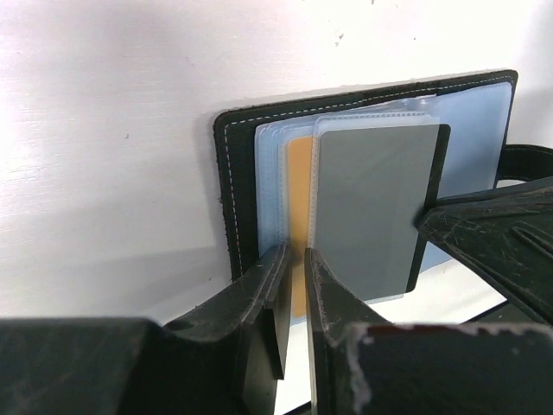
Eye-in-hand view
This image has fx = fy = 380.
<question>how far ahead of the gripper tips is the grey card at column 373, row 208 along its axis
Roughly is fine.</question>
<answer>0.02 m</answer>
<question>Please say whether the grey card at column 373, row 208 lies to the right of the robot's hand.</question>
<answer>yep</answer>
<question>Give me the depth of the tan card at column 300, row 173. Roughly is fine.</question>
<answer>0.14 m</answer>
